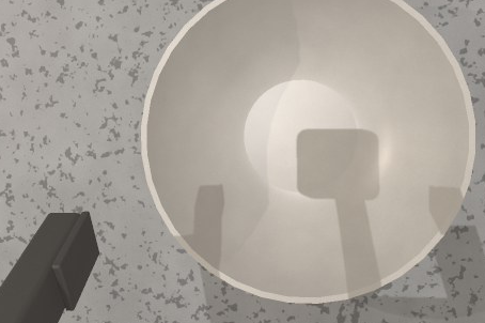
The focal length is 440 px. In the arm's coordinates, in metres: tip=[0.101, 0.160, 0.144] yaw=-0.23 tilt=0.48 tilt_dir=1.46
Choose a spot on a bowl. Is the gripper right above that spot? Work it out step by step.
Bowl: at (308, 137)
Going straight down, the gripper lands at: (297, 168)
Gap right in the image ~ 0.006 m
Gap up in the image ~ 0.019 m
Image right, in the arm's axes = (cos(yaw), sin(yaw)) = (cos(-0.23), sin(-0.23)) = (0.974, -0.228)
Image up, in the arm's axes = (-sin(yaw), cos(yaw)) = (0.228, 0.974)
Move = gap right * image right + gap up * image up = 0.006 * (0.974, -0.228) + 0.019 * (0.228, 0.974) = (0.010, 0.017) m
Target = tip + move = (0.101, 0.160) + (0.010, 0.017) = (0.111, 0.177) m
Length of the move = sqrt(0.010**2 + 0.017**2) = 0.01972 m
Lined up (within 0.02 m)? 0.01972 < 0.02, so yes
